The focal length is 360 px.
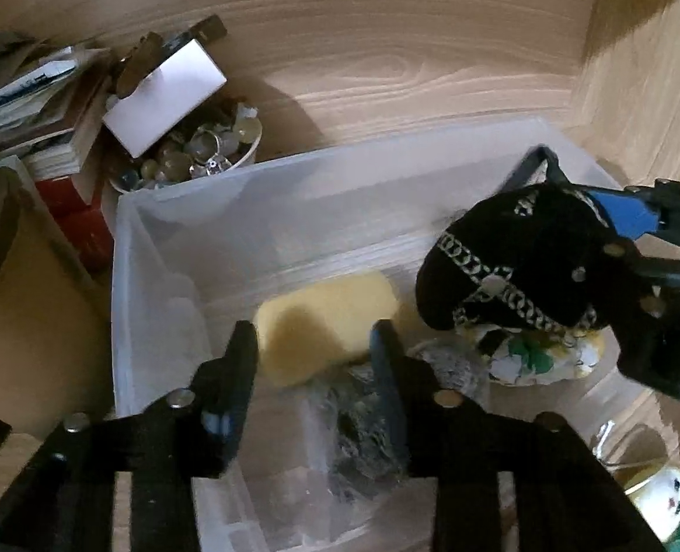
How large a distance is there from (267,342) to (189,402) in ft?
0.206

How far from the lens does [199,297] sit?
192 millimetres

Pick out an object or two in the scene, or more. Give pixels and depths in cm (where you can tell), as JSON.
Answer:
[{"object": "clear plastic bin", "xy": [152, 226]}, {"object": "fabric", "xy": [513, 266], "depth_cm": 11.8}, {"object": "yellow sponge", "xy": [327, 321], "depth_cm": 14.5}]

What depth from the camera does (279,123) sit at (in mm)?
276

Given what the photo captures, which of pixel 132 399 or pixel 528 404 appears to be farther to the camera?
pixel 528 404

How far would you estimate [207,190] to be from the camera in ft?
0.487

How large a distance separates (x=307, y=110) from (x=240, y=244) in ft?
0.511

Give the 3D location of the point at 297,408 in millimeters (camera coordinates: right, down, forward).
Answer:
(-19, 63, 162)

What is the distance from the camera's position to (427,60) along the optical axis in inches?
10.84

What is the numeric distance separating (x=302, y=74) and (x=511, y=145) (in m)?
0.167

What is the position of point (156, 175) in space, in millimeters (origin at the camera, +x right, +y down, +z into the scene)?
(-106, -57, 182)

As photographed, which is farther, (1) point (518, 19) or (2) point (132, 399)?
(1) point (518, 19)

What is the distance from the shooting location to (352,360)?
5.65 inches

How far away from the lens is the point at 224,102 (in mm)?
204

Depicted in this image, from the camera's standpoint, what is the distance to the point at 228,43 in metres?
0.211

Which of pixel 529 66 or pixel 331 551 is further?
pixel 529 66

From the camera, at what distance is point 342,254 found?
0.218 meters

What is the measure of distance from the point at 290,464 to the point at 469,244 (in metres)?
0.120
